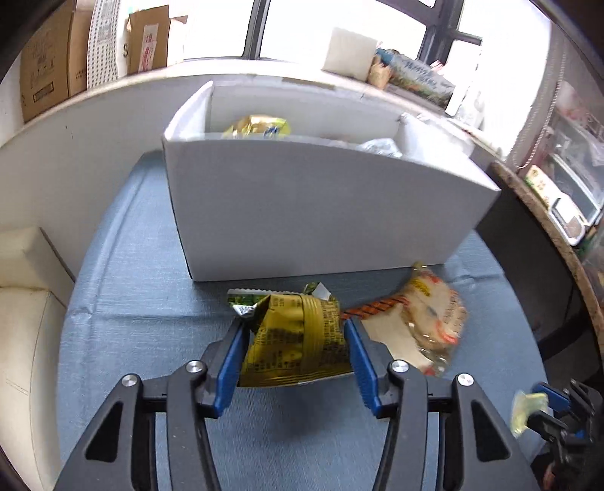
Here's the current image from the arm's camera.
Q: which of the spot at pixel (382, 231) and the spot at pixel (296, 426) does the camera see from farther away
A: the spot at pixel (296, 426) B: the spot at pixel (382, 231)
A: B: the spot at pixel (382, 231)
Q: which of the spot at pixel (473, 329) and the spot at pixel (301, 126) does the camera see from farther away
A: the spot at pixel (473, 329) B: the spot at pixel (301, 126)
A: B: the spot at pixel (301, 126)
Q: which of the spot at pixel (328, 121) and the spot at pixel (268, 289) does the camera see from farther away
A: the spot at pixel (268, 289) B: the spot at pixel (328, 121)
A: B: the spot at pixel (328, 121)
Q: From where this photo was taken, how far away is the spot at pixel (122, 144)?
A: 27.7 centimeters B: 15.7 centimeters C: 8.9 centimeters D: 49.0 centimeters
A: A: 27.7 centimeters
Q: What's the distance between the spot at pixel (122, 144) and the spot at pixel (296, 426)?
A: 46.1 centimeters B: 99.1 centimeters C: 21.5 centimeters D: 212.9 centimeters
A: A: 46.1 centimeters
